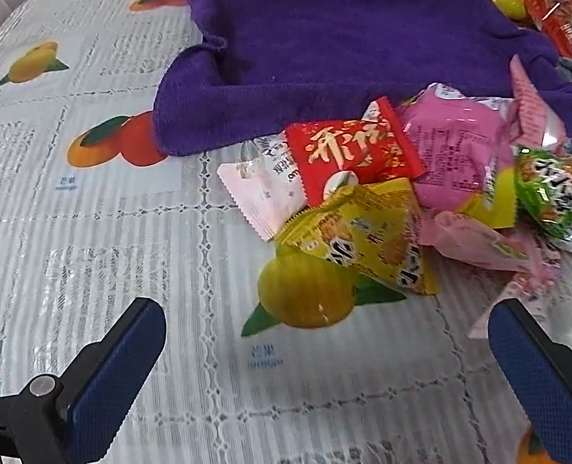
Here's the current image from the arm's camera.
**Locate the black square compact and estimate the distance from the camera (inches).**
This image doesn't seem to have a black square compact in it.

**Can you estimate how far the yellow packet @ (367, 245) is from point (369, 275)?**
1.2 inches

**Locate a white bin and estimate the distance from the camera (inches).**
I can't spot any white bin.

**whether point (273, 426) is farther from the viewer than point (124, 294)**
no

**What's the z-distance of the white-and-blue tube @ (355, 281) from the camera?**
I don't see a white-and-blue tube.

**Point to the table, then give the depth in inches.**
(17, 194), 8.9 inches

